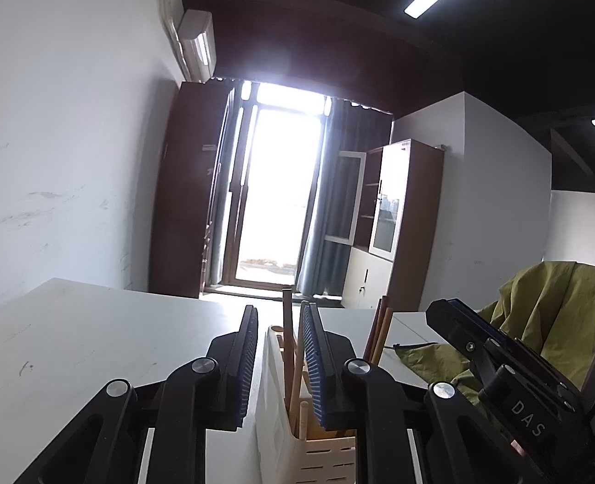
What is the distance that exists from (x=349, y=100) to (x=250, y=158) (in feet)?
4.422

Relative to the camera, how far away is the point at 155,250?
2.040 metres

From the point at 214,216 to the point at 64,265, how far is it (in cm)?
218.1

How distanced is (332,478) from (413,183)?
2.323 metres

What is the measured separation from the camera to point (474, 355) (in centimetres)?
12.2

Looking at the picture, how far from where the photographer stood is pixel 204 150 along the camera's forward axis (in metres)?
1.994

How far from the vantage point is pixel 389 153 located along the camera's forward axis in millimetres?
2477

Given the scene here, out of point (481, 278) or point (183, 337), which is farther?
point (481, 278)

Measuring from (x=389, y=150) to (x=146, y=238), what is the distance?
87.62 inches

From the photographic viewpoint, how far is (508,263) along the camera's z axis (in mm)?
2191

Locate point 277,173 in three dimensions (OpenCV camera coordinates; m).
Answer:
(-0.234, -0.802, 3.240)

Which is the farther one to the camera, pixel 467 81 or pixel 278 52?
pixel 278 52

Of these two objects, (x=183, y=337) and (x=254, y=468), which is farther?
(x=183, y=337)

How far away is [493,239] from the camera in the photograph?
2.118m

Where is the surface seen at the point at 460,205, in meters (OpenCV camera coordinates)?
(1.341, -0.299, 2.027)

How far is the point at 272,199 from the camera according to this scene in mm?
3282

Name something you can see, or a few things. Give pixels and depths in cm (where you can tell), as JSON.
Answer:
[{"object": "bright glass door", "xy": [276, 199]}, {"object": "white counter", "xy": [91, 337], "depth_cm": 44.9}, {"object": "cream slotted utensil holder", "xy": [306, 457], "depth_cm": 16.5}, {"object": "olive jacket", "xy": [552, 310]}]

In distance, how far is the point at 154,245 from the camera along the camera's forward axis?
6.667 ft
